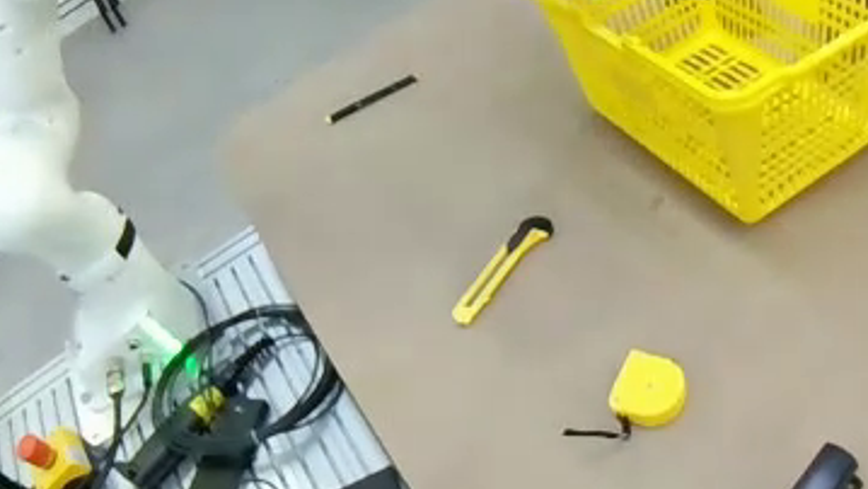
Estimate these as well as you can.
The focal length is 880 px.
To grasp the rounded yellow tape measure, the gripper must open about 63 mm.
Between the yellow-and-black utility knife and the rounded yellow tape measure, the one that comes first in depth is the rounded yellow tape measure.
The yellow basket sits 717 mm from the camera.
